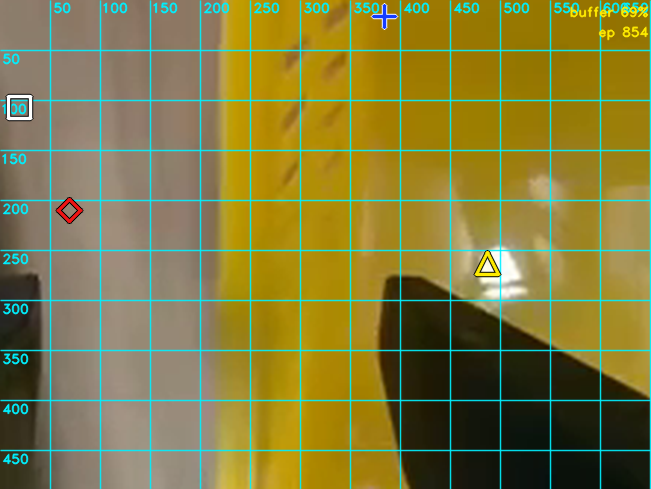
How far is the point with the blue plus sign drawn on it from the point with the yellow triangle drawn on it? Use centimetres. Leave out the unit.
4.2
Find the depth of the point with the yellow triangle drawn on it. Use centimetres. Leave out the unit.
15.6
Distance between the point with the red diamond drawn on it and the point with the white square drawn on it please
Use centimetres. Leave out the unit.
1.9
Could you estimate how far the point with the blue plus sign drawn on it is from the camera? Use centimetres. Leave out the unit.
14.0
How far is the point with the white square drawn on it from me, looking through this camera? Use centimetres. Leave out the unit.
15.0
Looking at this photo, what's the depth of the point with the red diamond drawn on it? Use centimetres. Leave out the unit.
15.6
